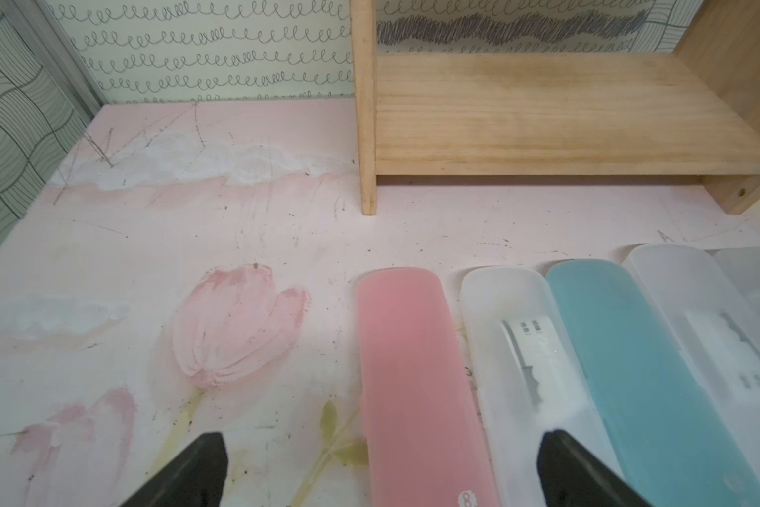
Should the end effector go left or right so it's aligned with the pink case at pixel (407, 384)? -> right
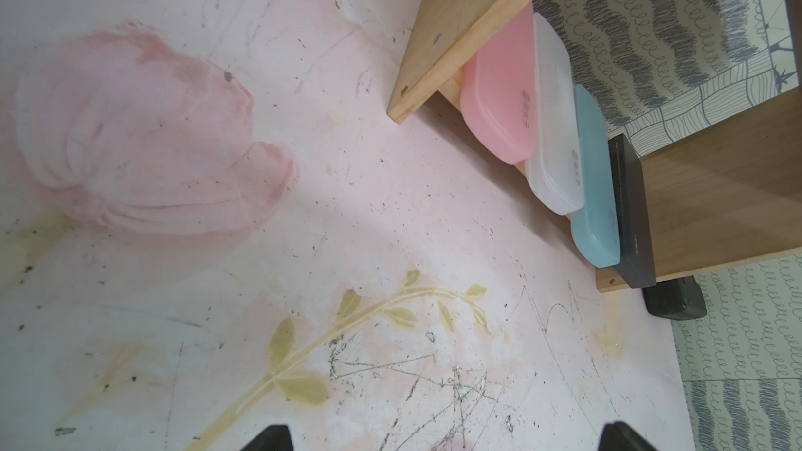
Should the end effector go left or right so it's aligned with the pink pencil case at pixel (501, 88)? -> right
